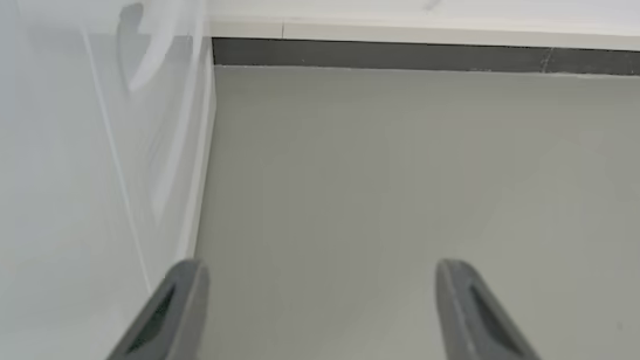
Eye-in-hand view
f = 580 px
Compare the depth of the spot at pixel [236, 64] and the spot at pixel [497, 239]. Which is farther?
The spot at pixel [236, 64] lies farther out.
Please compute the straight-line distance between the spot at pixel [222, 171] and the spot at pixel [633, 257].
Straight line: 48.4 centimeters.
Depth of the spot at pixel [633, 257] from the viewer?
Roughly 63.4 centimeters from the viewpoint.
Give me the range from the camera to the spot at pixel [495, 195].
Close to 70.1 centimeters.
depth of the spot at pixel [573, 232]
I'd say 65.9 centimeters.
